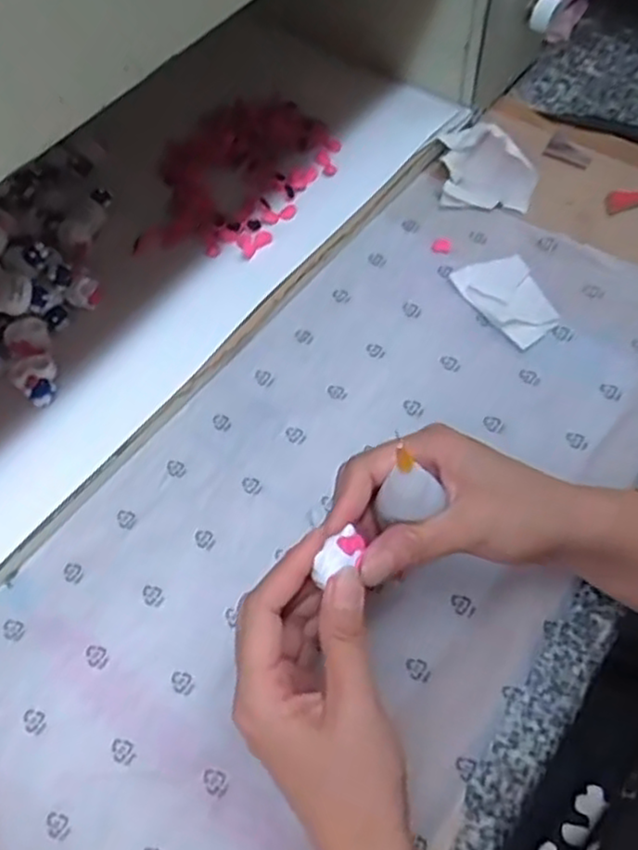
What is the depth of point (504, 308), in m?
0.45
